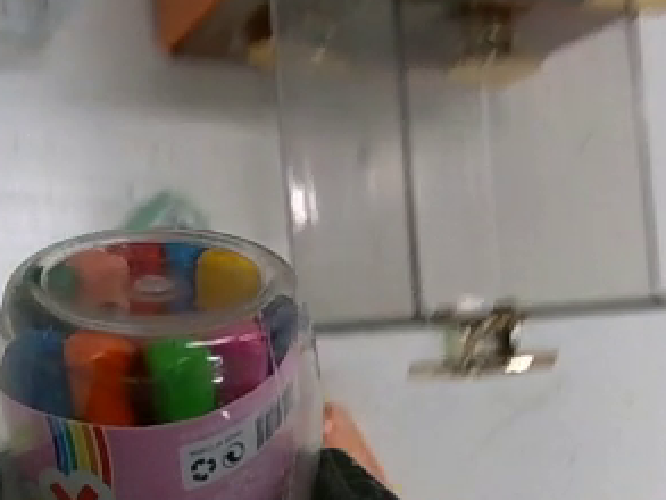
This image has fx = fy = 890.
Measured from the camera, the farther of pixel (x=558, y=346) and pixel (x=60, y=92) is pixel (x=558, y=346).
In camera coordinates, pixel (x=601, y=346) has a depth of forty-three centimetres.
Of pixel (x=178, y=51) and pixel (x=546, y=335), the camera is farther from pixel (x=546, y=335).
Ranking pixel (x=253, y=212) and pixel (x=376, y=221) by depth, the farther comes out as pixel (x=253, y=212).
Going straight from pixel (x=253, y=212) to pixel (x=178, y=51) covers seven centimetres.
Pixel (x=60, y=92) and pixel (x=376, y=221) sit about fourteen centimetres from each other.
